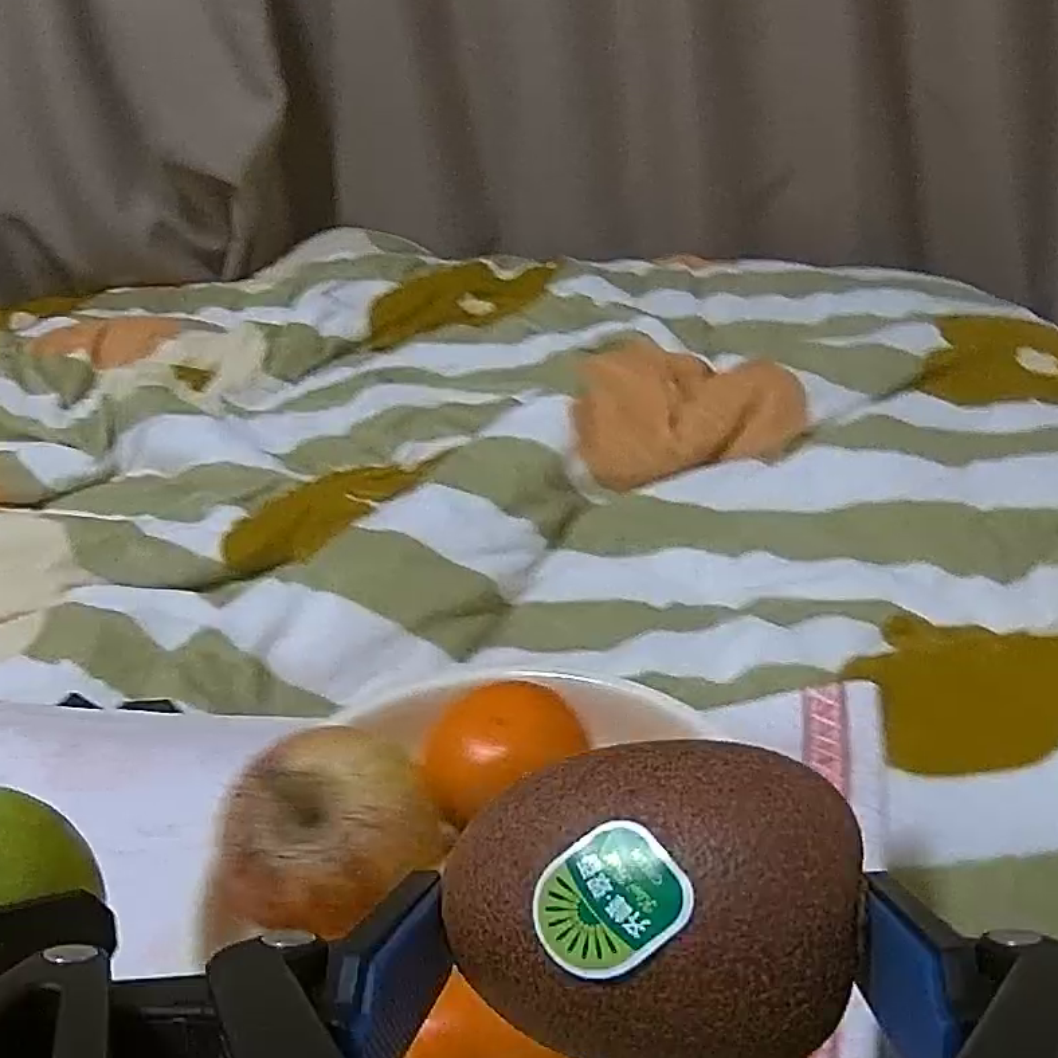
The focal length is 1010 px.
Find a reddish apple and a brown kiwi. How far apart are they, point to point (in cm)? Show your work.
Reddish apple: at (329, 822), depth: about 28.2 cm
Brown kiwi: at (651, 909), depth: about 11.3 cm
Difference in the image plane: about 9.5 cm
Depth difference = 28.2 - 11.3 = 16.9 cm
Distance = sqrt(difference in the image plane^2 + depth difference^2) = sqrt(9.5^2 + 16.9^2) = 19.4 cm
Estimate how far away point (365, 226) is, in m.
1.355
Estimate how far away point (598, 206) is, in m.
1.330
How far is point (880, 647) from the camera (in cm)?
61.2
